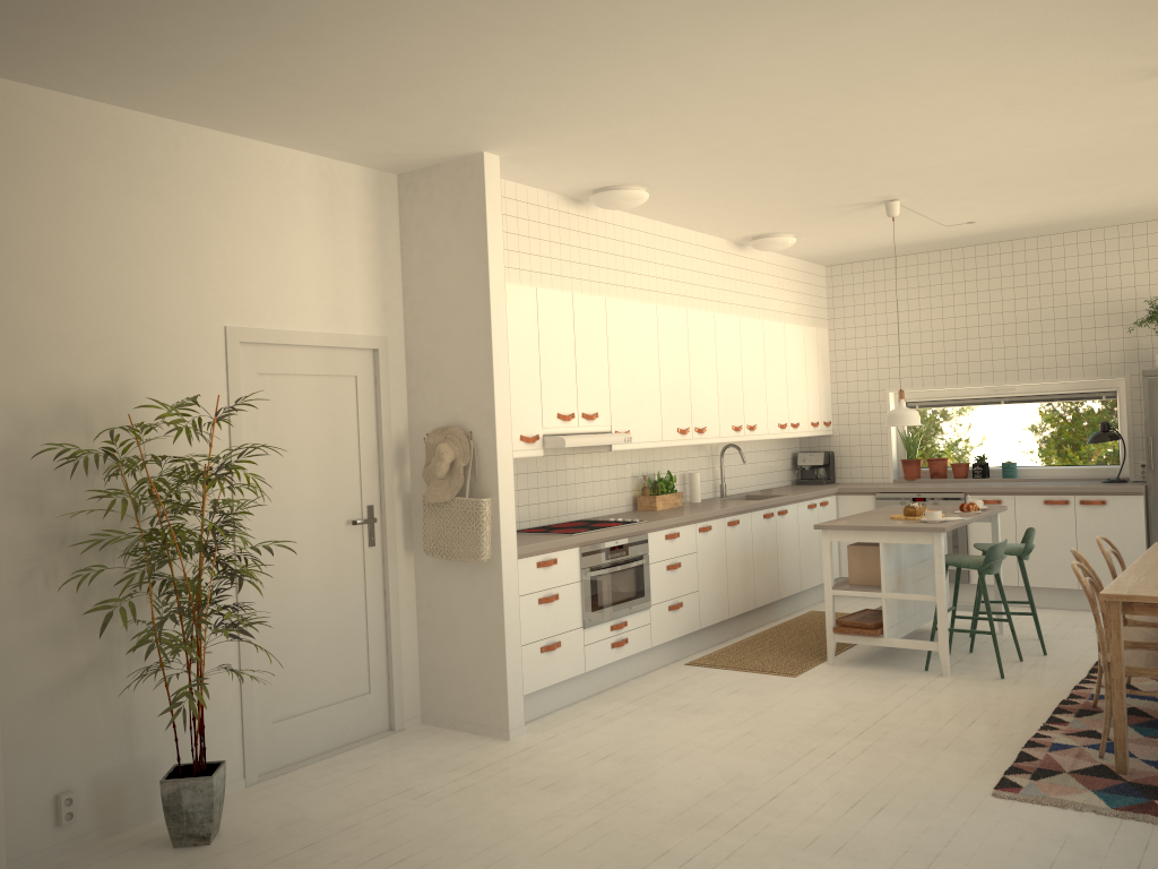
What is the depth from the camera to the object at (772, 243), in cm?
757.5
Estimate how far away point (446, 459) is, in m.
4.992
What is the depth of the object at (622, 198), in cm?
590.2
